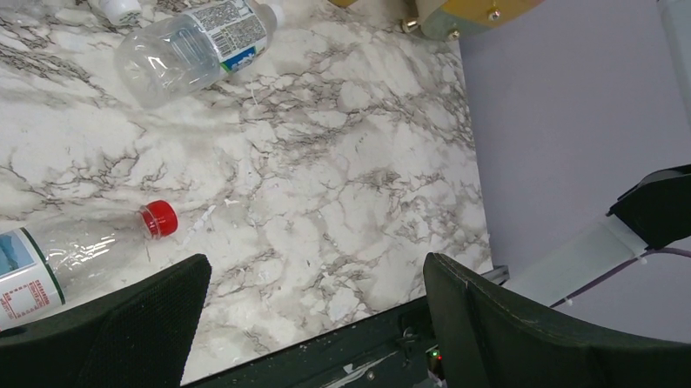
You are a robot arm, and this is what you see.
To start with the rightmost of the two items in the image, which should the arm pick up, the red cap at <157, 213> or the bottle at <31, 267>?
the red cap

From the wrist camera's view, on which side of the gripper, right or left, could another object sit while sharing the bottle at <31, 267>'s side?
left

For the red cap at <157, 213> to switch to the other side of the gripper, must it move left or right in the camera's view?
right

